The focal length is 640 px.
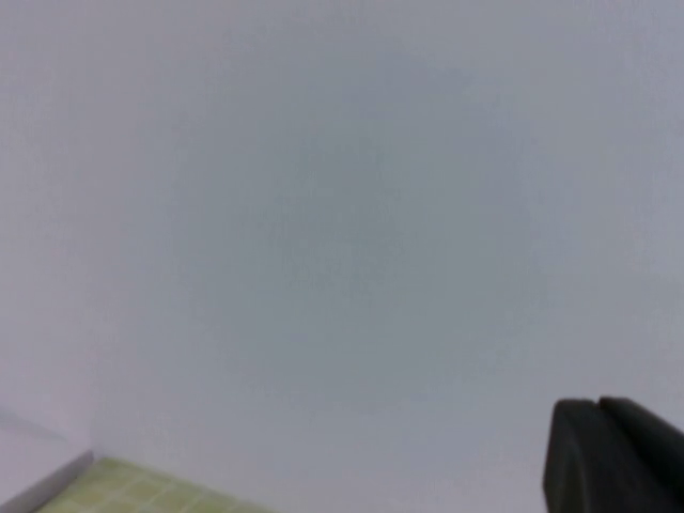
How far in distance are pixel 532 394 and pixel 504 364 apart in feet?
0.08

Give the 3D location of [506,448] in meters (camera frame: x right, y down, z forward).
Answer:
(0.115, 0.123, 0.432)

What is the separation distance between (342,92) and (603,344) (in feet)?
0.72

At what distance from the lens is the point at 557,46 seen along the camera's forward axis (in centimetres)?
35.1

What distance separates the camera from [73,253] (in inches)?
21.01

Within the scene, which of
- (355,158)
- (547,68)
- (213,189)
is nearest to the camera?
(547,68)

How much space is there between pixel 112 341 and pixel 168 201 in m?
0.14

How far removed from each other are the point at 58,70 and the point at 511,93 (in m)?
0.33

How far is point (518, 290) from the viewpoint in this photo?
0.40 m

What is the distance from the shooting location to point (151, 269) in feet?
1.66

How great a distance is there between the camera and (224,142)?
44.8 centimetres

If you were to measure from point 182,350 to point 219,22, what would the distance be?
250mm

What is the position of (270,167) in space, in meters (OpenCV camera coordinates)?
(-0.042, -0.067, 0.439)

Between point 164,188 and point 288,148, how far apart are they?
0.360ft

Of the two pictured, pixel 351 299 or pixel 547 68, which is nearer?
pixel 547 68

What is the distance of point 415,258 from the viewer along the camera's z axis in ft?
1.36

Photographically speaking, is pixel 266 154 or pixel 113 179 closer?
pixel 266 154

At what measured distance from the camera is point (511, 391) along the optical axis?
41.8 centimetres

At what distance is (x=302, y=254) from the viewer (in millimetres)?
449

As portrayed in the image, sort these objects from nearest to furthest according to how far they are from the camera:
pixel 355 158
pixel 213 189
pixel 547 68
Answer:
pixel 547 68
pixel 355 158
pixel 213 189

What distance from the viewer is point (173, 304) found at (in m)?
0.51

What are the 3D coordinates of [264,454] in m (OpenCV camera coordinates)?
(-0.055, 0.153, 0.517)

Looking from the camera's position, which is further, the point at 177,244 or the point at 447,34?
the point at 177,244
